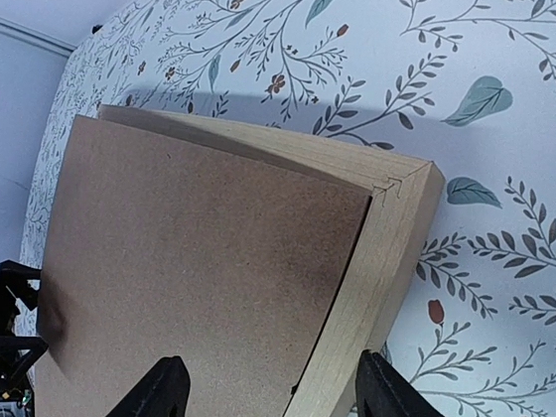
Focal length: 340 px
the spot at (38, 209) camera range ... 543 millimeters
the spot at (309, 235) camera range ... 133 millimeters
the spot at (62, 57) camera range ... 672 millimeters
the spot at (150, 113) camera range ... 220 millimeters
the spot at (203, 108) camera range ... 235 millimeters
the spot at (354, 249) camera range ... 121 millimeters
range to the spot at (549, 202) ... 98 millimeters
